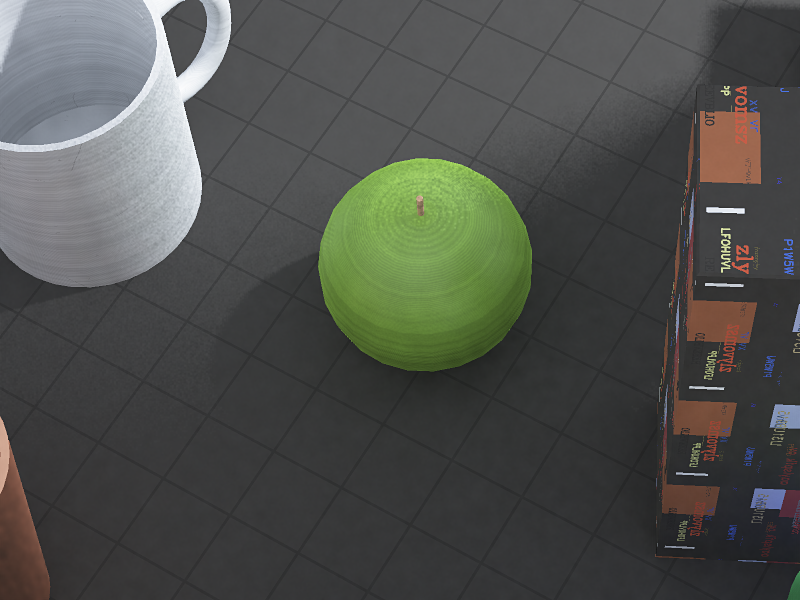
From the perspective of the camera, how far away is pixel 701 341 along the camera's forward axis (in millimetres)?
604

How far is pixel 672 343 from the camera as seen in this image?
27.11 inches

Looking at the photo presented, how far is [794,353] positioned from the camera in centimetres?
60.6

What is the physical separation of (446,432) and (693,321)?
20.5 centimetres

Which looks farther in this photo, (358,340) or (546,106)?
(546,106)

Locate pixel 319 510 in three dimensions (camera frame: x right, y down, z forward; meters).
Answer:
(-0.030, 0.080, 0.769)

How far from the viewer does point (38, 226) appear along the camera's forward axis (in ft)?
2.573

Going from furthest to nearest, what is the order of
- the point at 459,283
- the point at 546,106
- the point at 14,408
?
the point at 546,106, the point at 14,408, the point at 459,283

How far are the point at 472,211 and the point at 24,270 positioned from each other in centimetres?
19.8

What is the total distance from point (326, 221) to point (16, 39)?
5.66 inches

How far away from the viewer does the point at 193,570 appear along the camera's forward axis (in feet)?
2.494

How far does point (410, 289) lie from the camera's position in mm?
738

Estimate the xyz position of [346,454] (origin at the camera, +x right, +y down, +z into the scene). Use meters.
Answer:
(-0.021, 0.059, 0.780)

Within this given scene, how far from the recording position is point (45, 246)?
2.616 ft

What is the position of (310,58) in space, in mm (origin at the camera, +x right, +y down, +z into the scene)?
(-38, -104, 873)

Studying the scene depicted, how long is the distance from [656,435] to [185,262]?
0.203m

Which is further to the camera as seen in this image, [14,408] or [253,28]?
[253,28]

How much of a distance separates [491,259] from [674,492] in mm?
110

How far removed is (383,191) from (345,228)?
20 millimetres

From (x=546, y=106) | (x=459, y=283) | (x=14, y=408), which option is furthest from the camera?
(x=546, y=106)

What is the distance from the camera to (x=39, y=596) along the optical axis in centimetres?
74.1

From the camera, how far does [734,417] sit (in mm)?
646
